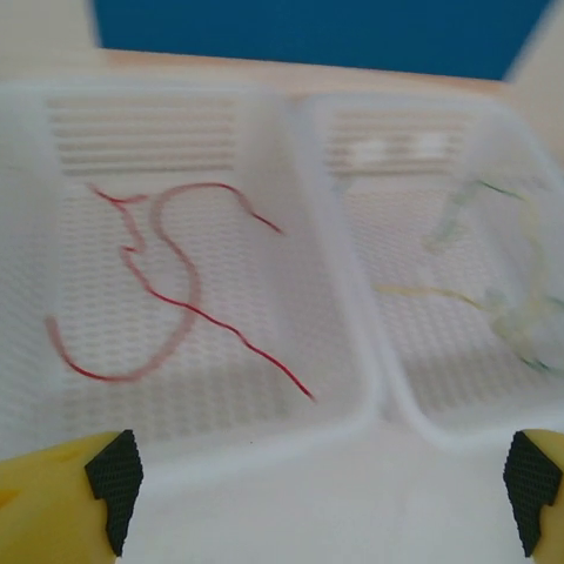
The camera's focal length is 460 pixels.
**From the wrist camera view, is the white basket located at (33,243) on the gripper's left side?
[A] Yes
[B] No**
A

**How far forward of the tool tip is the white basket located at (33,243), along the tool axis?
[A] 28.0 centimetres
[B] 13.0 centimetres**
A

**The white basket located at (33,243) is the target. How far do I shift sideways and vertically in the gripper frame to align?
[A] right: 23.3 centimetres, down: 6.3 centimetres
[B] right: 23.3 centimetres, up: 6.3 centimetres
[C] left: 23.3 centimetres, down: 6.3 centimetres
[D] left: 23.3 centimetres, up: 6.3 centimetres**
C

